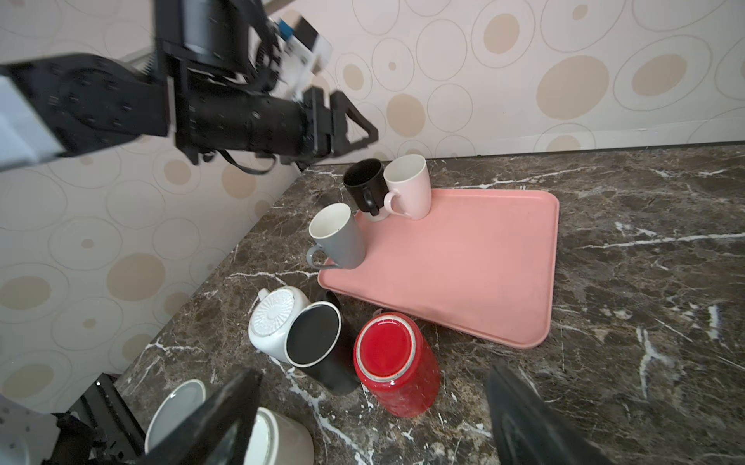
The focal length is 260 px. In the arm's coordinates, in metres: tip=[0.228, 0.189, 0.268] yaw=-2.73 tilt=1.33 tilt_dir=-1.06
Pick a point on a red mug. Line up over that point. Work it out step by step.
Red mug: pixel (397, 362)
Where the gripper would land: below the image
Error right in the image ≈ -0.040 m
Error up in the image ≈ 0.082 m
Image right, in the arm's axes = (cos(yaw), sin(yaw)) = (cos(-2.73), sin(-2.73)) = (-0.916, -0.400)
Image up, in the arm's axes = (-sin(yaw), cos(yaw)) = (0.400, -0.916)
Move = error right · image right + error up · image up = -0.040 · (-0.916, -0.400) + 0.082 · (0.400, -0.916) = (0.069, -0.059) m
New position = tip + move = (0.228, 0.189) + (0.069, -0.059) = (0.297, 0.130) m
Length of the move = √(0.069² + (-0.059)²) = 0.091 m
Lined up already (within 0.02 m)? 0.091 ≥ 0.02, so no
